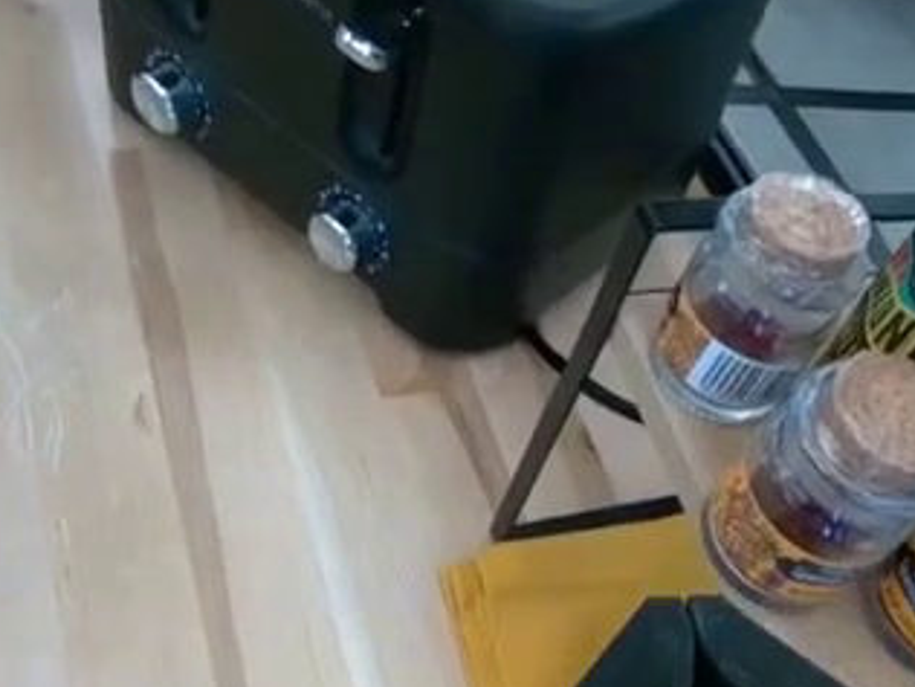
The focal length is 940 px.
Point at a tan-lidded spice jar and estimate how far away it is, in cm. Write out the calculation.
Pixel: (844, 473)
Edge pixels: (771, 421), (894, 544)
Size in the image = √((894 - 771)² + (544 - 421)²) = 174 px
Real size ≈ 3.7 cm
Depth = focal length × real size / size in the image = 940 × 3.7 / 174 = 20.0 cm
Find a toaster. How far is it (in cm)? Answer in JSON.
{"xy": [450, 108], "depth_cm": 33.7}
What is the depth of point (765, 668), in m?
0.083
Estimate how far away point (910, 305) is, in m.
0.212
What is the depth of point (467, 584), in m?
0.363
